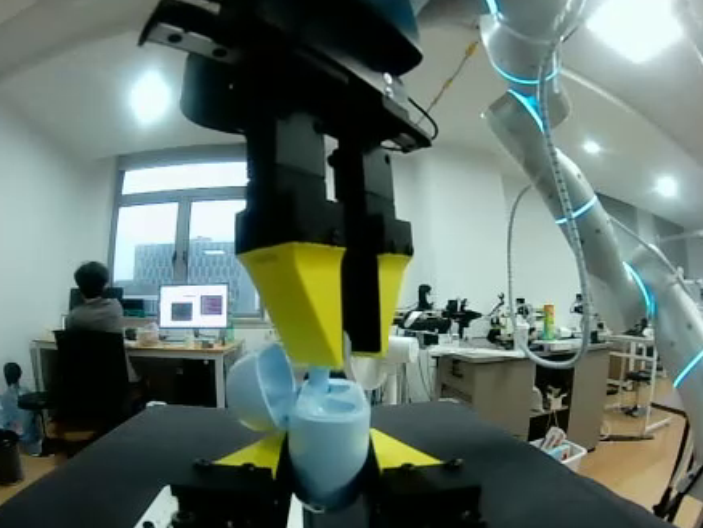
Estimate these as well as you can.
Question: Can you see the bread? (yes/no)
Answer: no

Question: Where in the image do you see the case, and how far from the camera (in meters)?
Answer: (325, 437), 0.08 m

Question: Range to the spot at (552, 315)?
Answer: I'd estimate 1.56 m.

